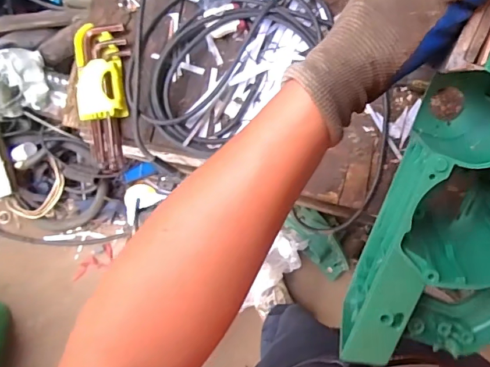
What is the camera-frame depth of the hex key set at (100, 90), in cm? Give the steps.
Opposite edges: (95, 26), (106, 174)
Actual size across the view ≈ 17.7 cm
Size in the image = √((106 - 95)² + (174 - 26)²) = 148 px
Focal length ≈ 440 px
Depth = focal length × actual size / size in the image = 440 × 17.7 / 148 = 52.6 cm
